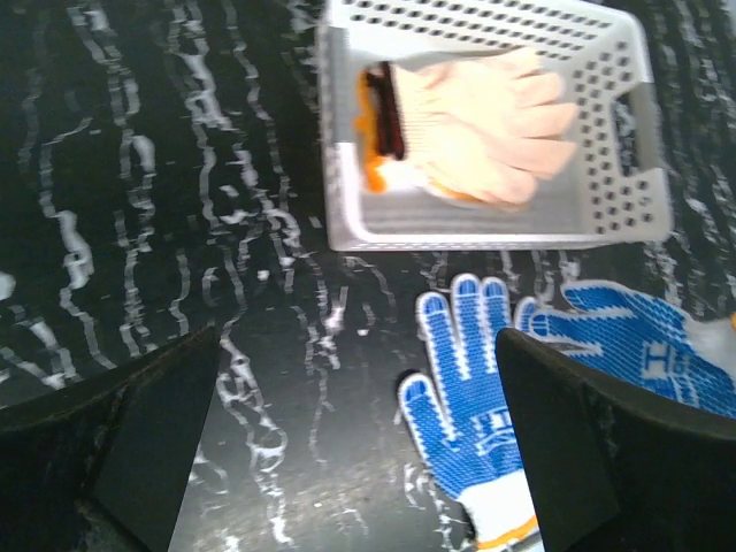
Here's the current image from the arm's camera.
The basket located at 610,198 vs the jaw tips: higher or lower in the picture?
higher
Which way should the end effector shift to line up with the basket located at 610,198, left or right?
right
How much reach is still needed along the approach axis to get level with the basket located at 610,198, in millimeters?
257
